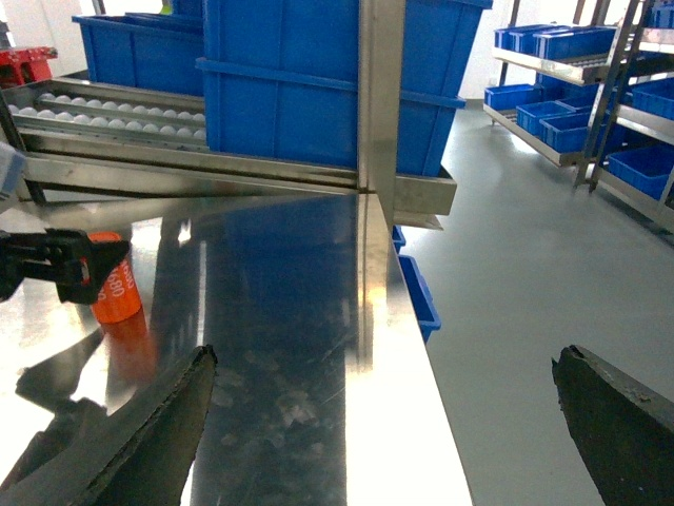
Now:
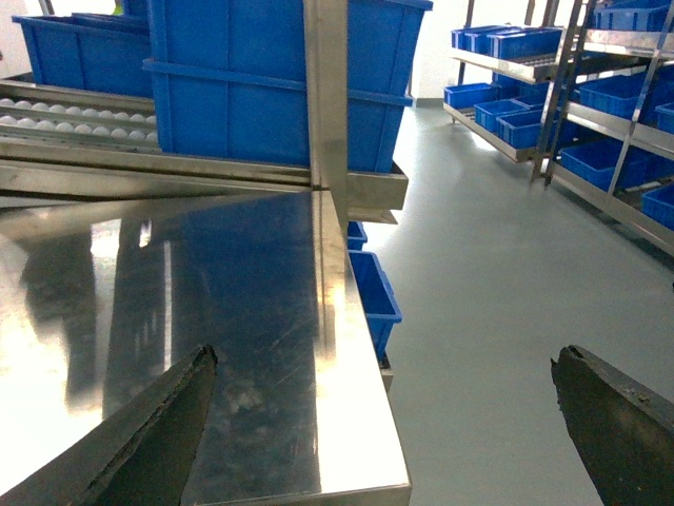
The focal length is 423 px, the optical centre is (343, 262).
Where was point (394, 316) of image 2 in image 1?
[433, 323]
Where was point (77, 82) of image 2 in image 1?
[129, 80]
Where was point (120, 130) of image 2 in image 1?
[168, 127]
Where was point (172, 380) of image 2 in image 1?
on the gripper
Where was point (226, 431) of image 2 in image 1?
[281, 446]
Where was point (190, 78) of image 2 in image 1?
[240, 77]
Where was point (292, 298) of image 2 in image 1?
[342, 306]
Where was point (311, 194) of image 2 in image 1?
[357, 197]
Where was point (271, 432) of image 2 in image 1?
[326, 450]
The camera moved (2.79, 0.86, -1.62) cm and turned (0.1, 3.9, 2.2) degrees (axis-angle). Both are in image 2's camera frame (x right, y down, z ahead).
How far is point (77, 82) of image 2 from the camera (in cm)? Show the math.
In image 1: (129, 80)
Lens distortion: small
With the camera's turn undone = (129, 80) rotated by (-0.1, -3.9, -2.2) degrees = (84, 83)
Shift in x = 84 - 77 = 7 px, too small to triangulate
Depth ≈ 113.1 cm
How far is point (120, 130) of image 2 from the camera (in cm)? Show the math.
In image 1: (168, 127)
Lens distortion: small
With the camera's turn undone = (168, 127) rotated by (-0.1, -3.9, -2.2) degrees = (128, 131)
Shift in x = 128 - 120 = 8 px, too small to triangulate
Depth ≈ 96.5 cm
